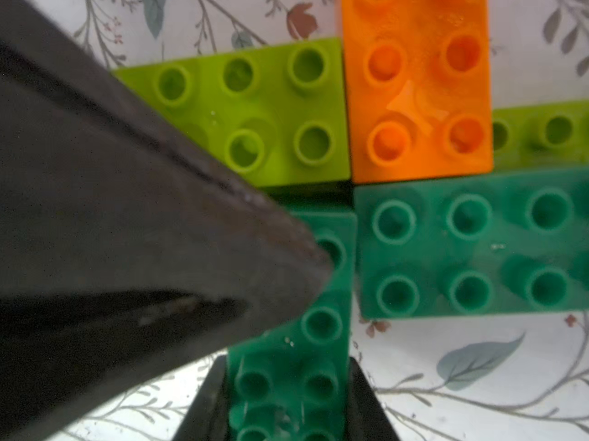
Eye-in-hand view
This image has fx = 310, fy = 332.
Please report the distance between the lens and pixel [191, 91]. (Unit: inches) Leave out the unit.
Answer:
3.4
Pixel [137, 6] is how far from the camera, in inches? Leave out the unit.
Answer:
4.2
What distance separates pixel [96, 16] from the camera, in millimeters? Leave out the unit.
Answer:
108
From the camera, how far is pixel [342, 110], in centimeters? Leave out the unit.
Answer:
8.5
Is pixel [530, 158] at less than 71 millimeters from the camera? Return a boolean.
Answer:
False
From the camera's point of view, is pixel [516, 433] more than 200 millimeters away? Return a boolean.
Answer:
False
